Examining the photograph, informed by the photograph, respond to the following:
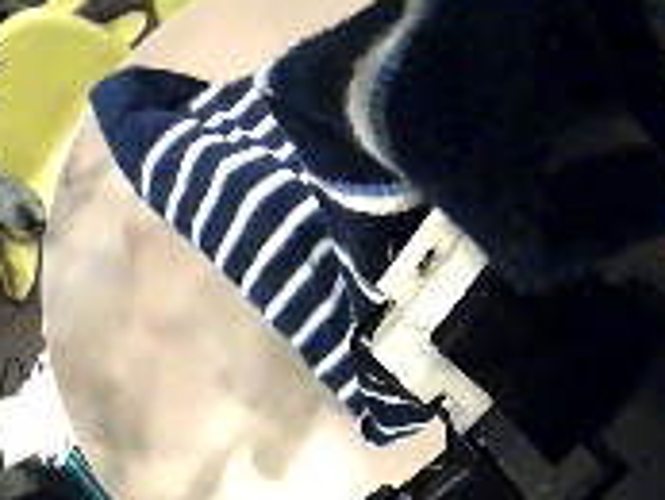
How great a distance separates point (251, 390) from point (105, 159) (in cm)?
29.6

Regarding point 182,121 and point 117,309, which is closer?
point 182,121

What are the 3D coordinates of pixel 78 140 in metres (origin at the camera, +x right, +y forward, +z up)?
(-0.298, 0.271, 0.156)

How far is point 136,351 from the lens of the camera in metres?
0.228

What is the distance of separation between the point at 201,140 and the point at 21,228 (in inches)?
54.83

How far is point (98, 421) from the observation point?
0.706 feet

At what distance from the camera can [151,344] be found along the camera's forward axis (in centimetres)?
22.9

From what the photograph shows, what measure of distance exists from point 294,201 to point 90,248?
237 millimetres

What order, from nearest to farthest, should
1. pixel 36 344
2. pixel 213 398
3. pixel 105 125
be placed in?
pixel 105 125 → pixel 213 398 → pixel 36 344

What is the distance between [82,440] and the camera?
210 millimetres

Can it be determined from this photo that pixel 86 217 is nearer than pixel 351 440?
No

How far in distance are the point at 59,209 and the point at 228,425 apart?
322mm

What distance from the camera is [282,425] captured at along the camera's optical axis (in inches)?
8.51

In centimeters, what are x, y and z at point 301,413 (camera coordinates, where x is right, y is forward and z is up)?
(-2.3, 21.8, -13.7)

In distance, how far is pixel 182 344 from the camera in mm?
229

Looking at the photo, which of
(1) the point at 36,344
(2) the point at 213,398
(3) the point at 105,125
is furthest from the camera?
(1) the point at 36,344

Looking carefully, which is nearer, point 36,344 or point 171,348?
point 171,348

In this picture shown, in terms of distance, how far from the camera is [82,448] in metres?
0.208

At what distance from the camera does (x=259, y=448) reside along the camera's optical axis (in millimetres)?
212

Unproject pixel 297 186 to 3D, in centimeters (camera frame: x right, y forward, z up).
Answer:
(-2.2, 19.6, 4.3)

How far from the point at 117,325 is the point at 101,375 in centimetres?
6.3

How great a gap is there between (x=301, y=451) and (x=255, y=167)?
0.768 ft

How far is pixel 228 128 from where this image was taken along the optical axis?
218 mm
